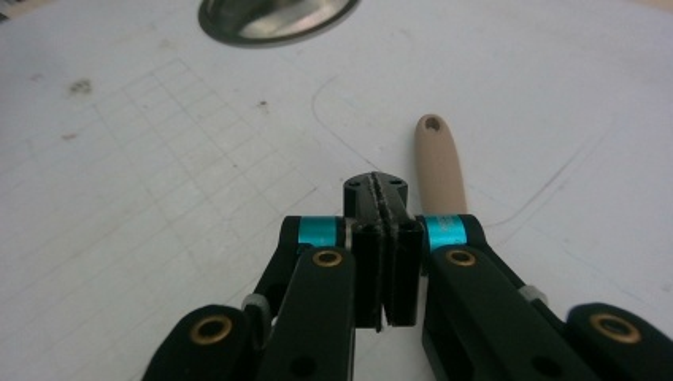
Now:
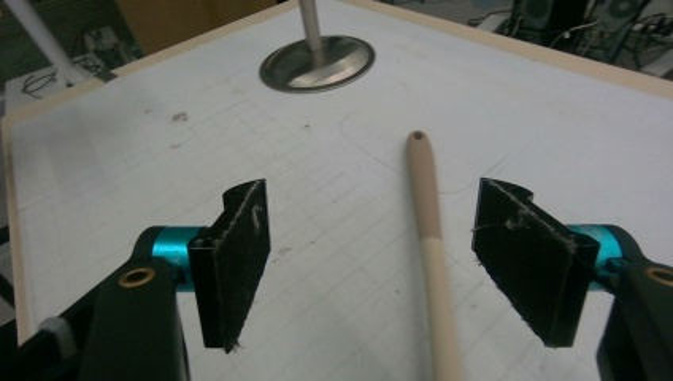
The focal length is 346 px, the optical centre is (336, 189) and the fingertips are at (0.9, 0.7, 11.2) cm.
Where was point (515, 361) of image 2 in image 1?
out of view
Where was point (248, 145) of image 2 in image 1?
[176, 135]
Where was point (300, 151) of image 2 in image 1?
[253, 147]
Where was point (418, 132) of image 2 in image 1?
[432, 118]
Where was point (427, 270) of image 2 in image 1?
out of view
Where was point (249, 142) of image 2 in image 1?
[178, 130]
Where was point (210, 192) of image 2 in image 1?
[113, 221]
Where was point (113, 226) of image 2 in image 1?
out of view
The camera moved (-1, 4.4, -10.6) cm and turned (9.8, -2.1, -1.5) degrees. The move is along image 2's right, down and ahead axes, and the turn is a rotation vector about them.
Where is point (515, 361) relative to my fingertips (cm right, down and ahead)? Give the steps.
Match in image 1: out of view, so can't triangulate
Depth by eye ≈ 17.8 cm
Right of the camera = (x − centre x) × depth ÷ focal length = (515 − 336) × 17.8 ÷ 346 = 9.2 cm
Down from the camera = (y − centre y) × depth ÷ focal length = (361 − 189) × 17.8 ÷ 346 = 8.8 cm
From the fingertips = (right, down, depth) − fingertips = (9.2, 8.8, 17.8) − (0.9, 0.7, 11.2) = (8.3, 8.1, 6.6) cm
Would the fingertips close on that exact spot? no
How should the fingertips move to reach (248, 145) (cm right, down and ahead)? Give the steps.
Match in image 1: (176, 135)
Lens distortion: small
Corrected for the turn = (176, 135) rotated by (-9.8, 2.1, 1.5) degrees = (194, 191)
Parallax in x = 194 − 248 = -54 px
Pixels from centre = 194 − 336 = -142 px
Depth = (focal length × move right − pixels from centre × move ahead) ÷ parallax = (346 × (-1) − (-142) × (-10.6)) ÷ (-54) = (-346 − 1505.2) ÷ (-54) = -1851.2 ÷ (-54) = 34.3 cm
Right of the camera = (x − centre x) × depth ÷ focal length = (248 − 336) × 34.3 ÷ 346 = -8.7 cm
Down from the camera = (y − centre y) × depth ÷ focal length = (145 − 189) × 34.3 ÷ 346 = -4.4 cm
From the fingertips = (right, down, depth) − fingertips = (-8.7, -4.4, 34.3) − (0.9, 0.7, 11.2) = (-9.6, -5.1, 23.1) cm
Would the fingertips close on that exact spot? no
